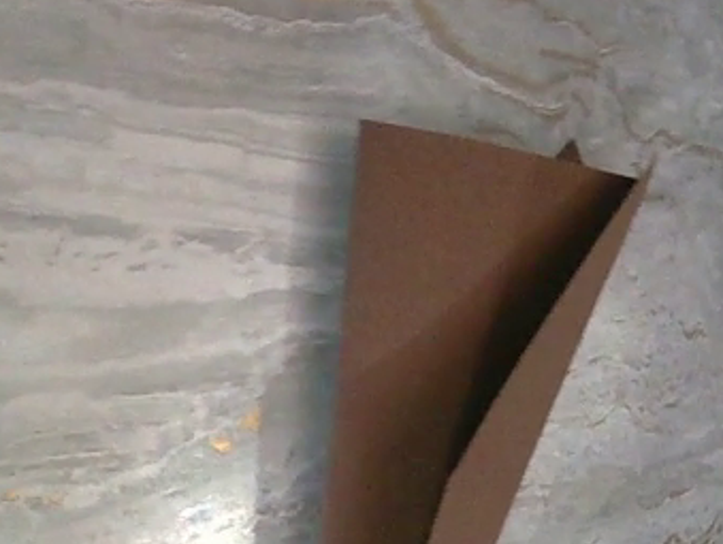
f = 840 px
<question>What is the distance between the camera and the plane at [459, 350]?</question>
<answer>17.1 centimeters</answer>
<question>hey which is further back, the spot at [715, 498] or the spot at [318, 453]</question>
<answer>The spot at [715, 498]</answer>
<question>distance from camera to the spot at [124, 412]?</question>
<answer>13.0 centimeters</answer>
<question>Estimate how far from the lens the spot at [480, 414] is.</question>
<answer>17.6 centimeters</answer>
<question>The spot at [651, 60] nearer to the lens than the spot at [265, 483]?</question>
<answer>No</answer>
